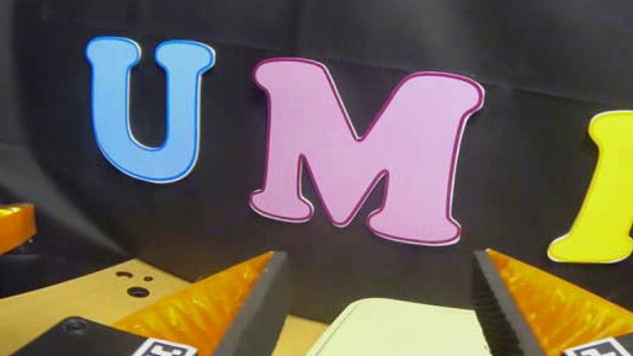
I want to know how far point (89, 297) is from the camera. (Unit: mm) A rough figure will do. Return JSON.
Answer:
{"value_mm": 747}
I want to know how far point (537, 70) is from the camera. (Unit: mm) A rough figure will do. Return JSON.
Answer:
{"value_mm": 443}
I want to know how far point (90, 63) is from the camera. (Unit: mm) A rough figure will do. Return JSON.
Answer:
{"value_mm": 662}
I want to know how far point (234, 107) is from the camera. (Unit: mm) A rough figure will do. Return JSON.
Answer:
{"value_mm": 613}
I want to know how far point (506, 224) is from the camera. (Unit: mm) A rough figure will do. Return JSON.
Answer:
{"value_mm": 539}
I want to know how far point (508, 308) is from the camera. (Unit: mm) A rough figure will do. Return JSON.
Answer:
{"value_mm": 106}
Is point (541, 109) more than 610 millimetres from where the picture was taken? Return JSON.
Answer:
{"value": false}
